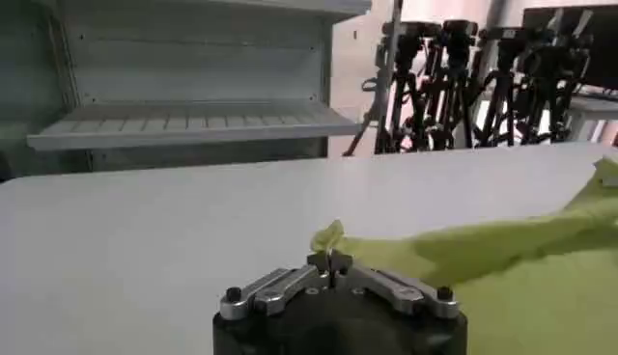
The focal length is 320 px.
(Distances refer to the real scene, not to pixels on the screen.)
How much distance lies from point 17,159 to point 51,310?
2.365 ft

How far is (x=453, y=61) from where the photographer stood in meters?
1.30

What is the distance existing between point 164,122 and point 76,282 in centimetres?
77.2

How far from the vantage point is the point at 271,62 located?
4.033ft

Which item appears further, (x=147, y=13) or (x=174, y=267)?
(x=147, y=13)

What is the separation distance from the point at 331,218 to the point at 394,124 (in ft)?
3.02

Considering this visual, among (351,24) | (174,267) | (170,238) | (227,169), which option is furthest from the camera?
(351,24)

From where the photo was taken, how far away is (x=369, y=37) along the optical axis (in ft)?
4.31

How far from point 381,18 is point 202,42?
0.80m

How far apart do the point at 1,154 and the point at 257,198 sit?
671 millimetres

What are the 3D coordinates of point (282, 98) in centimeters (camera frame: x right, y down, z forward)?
(-11.2, -33.7, 129.8)

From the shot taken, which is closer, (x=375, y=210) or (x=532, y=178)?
(x=375, y=210)

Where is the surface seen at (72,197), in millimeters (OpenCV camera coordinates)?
(-289, 19, 385)

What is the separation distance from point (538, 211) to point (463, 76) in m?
1.08

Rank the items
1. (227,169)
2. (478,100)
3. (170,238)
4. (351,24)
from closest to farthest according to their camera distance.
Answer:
(170,238) → (227,169) → (351,24) → (478,100)

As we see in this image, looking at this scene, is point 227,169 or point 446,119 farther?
point 446,119

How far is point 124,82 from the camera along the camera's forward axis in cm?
109.3

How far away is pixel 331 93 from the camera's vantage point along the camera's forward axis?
1330 millimetres

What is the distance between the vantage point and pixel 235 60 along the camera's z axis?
46.58 inches

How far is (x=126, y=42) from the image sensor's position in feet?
3.46

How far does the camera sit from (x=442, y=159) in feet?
1.93

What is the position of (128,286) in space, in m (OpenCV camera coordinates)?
(-0.147, 0.085, 0.258)

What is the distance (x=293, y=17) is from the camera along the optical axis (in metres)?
1.19
